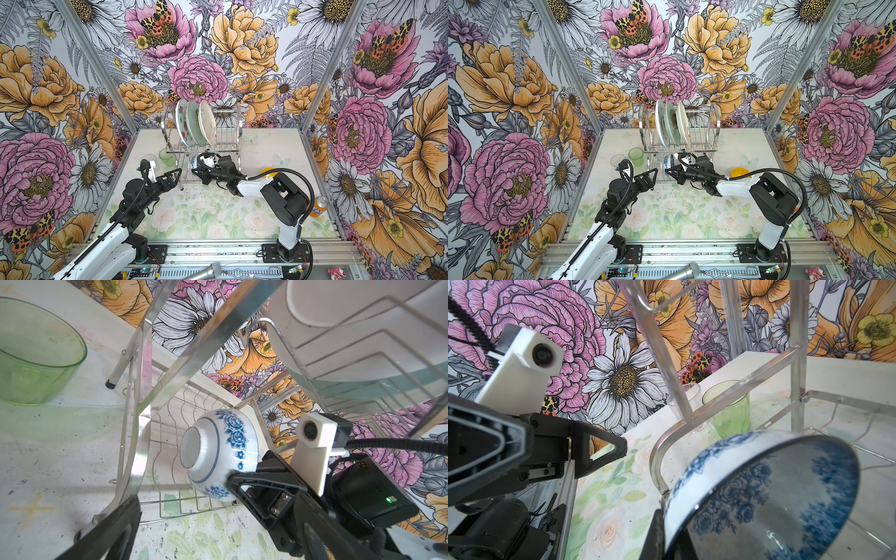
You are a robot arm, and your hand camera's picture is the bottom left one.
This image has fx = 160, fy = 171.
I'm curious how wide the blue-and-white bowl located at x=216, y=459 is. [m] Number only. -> 0.087
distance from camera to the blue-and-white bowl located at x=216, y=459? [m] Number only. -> 0.171
